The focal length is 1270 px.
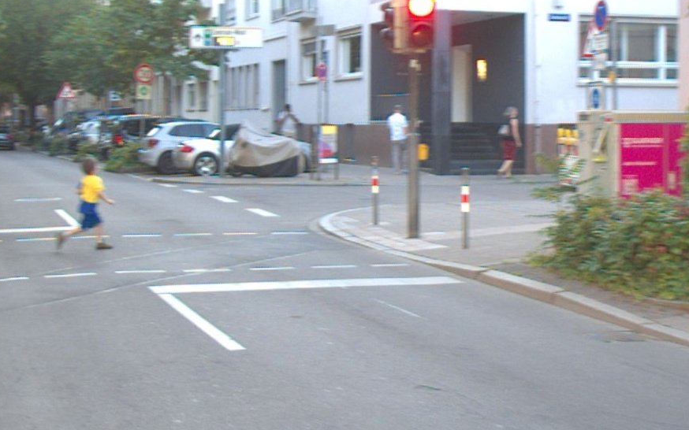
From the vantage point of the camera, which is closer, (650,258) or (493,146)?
(650,258)

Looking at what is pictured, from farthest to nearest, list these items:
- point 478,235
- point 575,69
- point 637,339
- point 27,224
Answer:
point 575,69, point 27,224, point 478,235, point 637,339

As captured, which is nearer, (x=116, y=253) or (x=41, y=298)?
(x=41, y=298)

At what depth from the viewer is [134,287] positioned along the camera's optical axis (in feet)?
40.9

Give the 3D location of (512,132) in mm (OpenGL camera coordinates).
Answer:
(4146, 1934, -31354)

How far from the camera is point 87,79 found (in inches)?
1998

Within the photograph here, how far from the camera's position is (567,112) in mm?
33286

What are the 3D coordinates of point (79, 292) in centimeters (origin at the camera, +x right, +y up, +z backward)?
(-248, -69, -1219)

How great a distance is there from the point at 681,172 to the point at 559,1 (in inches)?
789

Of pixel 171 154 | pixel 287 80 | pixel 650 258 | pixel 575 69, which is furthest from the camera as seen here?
pixel 287 80

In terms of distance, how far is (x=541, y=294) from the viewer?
11866 mm

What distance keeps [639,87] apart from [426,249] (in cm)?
1970

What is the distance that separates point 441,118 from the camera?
3231 centimetres

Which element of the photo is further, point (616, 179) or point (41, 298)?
point (616, 179)

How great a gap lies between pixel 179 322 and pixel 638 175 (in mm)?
5590

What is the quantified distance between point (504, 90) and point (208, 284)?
898 inches

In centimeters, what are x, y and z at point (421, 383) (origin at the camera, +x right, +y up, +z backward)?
(48, -99, -794)

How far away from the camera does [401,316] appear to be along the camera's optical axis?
10699mm

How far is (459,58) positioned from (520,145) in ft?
22.9

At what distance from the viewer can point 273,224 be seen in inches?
762

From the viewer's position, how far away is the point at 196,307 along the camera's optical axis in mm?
11131

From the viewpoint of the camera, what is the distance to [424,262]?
14618mm

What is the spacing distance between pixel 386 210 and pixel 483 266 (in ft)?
24.6
